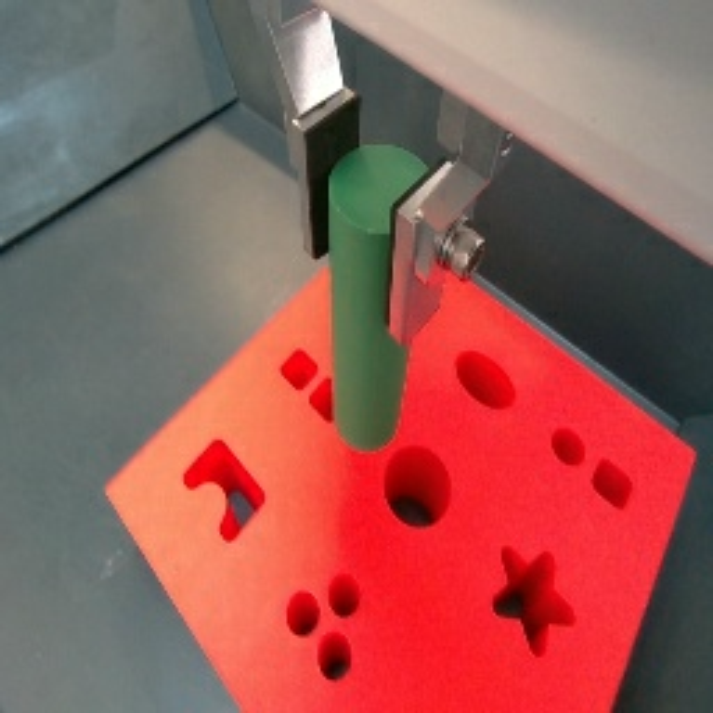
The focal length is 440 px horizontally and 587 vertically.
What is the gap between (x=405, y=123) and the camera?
0.357 meters

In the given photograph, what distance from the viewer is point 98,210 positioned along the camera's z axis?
1.352 feet

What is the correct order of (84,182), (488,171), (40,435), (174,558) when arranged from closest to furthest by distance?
(488,171) < (174,558) < (40,435) < (84,182)

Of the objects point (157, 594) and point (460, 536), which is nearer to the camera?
point (460, 536)

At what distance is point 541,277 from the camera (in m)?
0.330

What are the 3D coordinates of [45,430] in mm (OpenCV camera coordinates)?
(-211, 39, 301)

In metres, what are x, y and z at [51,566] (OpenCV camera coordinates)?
(-0.178, 0.095, 0.257)

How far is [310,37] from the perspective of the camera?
12.3cm

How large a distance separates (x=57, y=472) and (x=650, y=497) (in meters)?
0.357

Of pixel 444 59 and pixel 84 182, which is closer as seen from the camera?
pixel 444 59

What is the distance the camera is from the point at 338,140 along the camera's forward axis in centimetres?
13.6

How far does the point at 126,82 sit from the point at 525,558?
480 millimetres

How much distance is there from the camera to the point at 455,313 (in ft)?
0.935

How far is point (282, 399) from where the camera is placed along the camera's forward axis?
0.253 metres

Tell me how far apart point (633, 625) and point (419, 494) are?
0.115 m

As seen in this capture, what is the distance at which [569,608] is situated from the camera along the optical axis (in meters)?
0.202

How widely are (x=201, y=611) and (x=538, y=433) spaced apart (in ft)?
0.620

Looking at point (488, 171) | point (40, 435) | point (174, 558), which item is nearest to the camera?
point (488, 171)

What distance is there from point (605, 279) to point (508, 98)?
0.884 feet

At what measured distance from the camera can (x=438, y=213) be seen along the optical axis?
108 millimetres

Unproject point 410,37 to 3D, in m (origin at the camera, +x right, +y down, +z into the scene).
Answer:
(0.012, -0.045, 0.081)

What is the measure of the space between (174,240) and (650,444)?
378 millimetres
